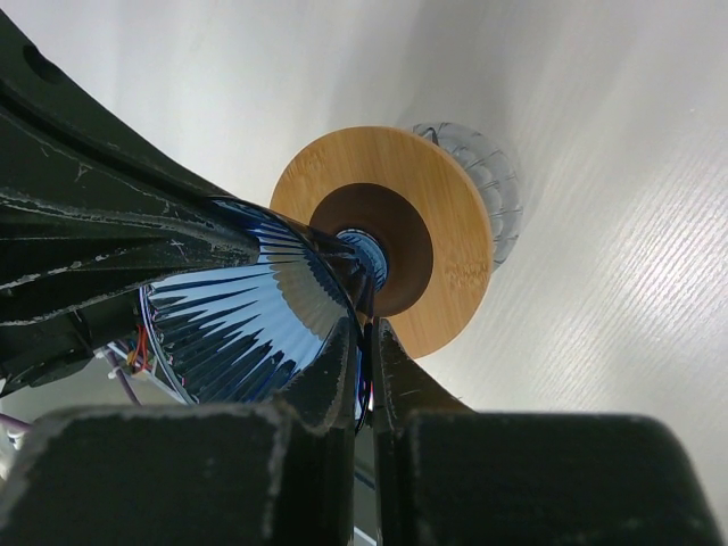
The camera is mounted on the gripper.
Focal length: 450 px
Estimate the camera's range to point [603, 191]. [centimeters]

Close to 26.3 cm.

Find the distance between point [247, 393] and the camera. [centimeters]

18.3 cm.

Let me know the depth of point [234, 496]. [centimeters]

3.0 cm or so.

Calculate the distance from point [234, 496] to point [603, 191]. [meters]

roughly 0.284 m

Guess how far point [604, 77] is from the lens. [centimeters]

I'd say 24.7 cm.

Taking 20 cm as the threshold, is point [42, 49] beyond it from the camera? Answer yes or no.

yes

